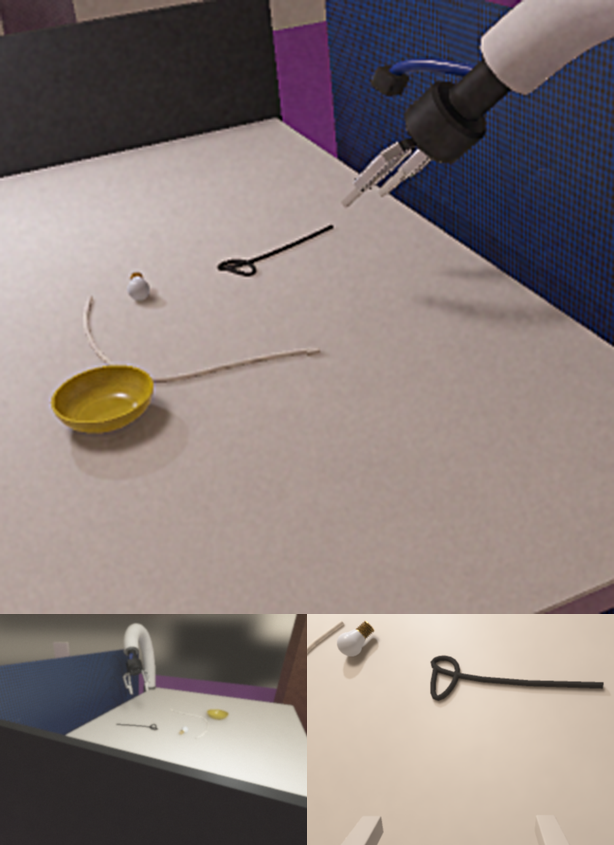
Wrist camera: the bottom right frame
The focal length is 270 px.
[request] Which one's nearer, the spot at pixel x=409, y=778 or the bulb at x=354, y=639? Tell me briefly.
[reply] The spot at pixel x=409, y=778 is the nearer one.
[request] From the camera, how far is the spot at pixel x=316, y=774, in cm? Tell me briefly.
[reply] Roughly 29.1 centimetres from the viewpoint.
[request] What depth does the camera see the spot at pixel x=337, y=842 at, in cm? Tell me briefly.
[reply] I'd estimate 25.2 centimetres.
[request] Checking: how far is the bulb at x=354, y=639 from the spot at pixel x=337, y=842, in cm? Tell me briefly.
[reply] Just about 22.8 centimetres.
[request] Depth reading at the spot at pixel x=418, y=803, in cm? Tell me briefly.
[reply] The spot at pixel x=418, y=803 sits about 24.7 centimetres away.
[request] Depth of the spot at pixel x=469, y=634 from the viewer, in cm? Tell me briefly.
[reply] About 32.2 centimetres from the camera.
